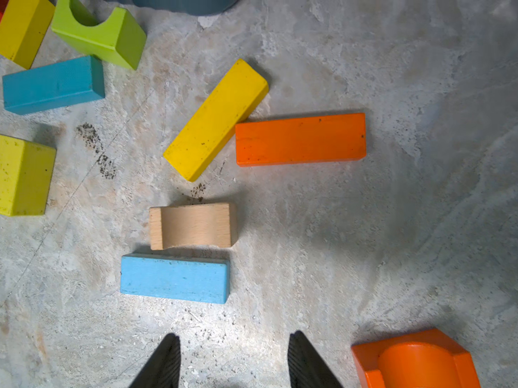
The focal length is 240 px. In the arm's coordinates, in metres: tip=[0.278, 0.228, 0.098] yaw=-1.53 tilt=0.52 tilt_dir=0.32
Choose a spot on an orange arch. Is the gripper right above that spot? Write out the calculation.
Orange arch: pixel (416, 369)
Where the gripper would land: (246, 283)
Gap right in the image ≈ 0.114 m
Gap up in the image ≈ -0.046 m
Image right, in the arm's axes = (cos(yaw), sin(yaw)) = (cos(-1.53), sin(-1.53)) = (0.041, -0.999)
Image up, in the arm's axes = (-sin(yaw), cos(yaw)) = (0.999, 0.041)
Move = gap right * image right + gap up * image up = 0.114 * (0.041, -0.999) + (-0.046) * (0.999, 0.041) = (-0.041, -0.116) m
New position = tip + move = (0.278, 0.228) + (-0.041, -0.116) = (0.237, 0.112) m
Distance to move = sqrt((-0.041)^2 + (-0.116)^2) = 0.123 m
Lined up (within 0.02 m)? 0.123 >= 0.02, so no
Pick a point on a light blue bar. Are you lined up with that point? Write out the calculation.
Light blue bar: pixel (174, 279)
Where the gripper would land: (246, 283)
Gap right in the image ≈ -0.054 m
Gap up in the image ≈ 0.003 m
Image right, in the arm's axes = (cos(yaw), sin(yaw)) = (cos(-1.53), sin(-1.53)) = (0.041, -0.999)
Image up, in the arm's axes = (-sin(yaw), cos(yaw)) = (0.999, 0.041)
Move = gap right * image right + gap up * image up = -0.054 * (0.041, -0.999) + 0.003 * (0.999, 0.041) = (0.001, 0.054) m
New position = tip + move = (0.278, 0.228) + (0.001, 0.054) = (0.279, 0.282) m
Distance to move = sqrt(0.001^2 + 0.054^2) = 0.054 m
Lined up (within 0.02 m)? 0.054 >= 0.02, so no
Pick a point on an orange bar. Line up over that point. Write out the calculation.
Orange bar: pixel (299, 140)
Where the gripper would land: (246, 283)
Gap right in the image ≈ 0.039 m
Gap up in the image ≈ 0.100 m
Image right, in the arm's axes = (cos(yaw), sin(yaw)) = (cos(-1.53), sin(-1.53)) = (0.041, -0.999)
Image up, in the arm's axes = (-sin(yaw), cos(yaw)) = (0.999, 0.041)
Move = gap right * image right + gap up * image up = 0.039 * (0.041, -0.999) + 0.100 * (0.999, 0.041) = (0.101, -0.035) m
New position = tip + move = (0.278, 0.228) + (0.101, -0.035) = (0.379, 0.193) m
Distance to move = sqrt(0.101^2 + (-0.035)^2) = 0.107 m
Lined up already (within 0.02 m)? 0.107 >= 0.02, so no
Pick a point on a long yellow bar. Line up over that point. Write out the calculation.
Long yellow bar: pixel (216, 119)
Where the gripper would land: (246, 283)
Gap right in the image ≈ -0.021 m
Gap up in the image ≈ 0.118 m
Image right, in the arm's axes = (cos(yaw), sin(yaw)) = (cos(-1.53), sin(-1.53)) = (0.041, -0.999)
Image up, in the arm's axes = (-sin(yaw), cos(yaw)) = (0.999, 0.041)
Move = gap right * image right + gap up * image up = -0.021 * (0.041, -0.999) + 0.118 * (0.999, 0.041) = (0.117, 0.026) m
New position = tip + move = (0.278, 0.228) + (0.117, 0.026) = (0.395, 0.254) m
Distance to move = sqrt(0.117^2 + 0.026^2) = 0.120 m
Lined up already (within 0.02 m)? 0.120 >= 0.02, so no
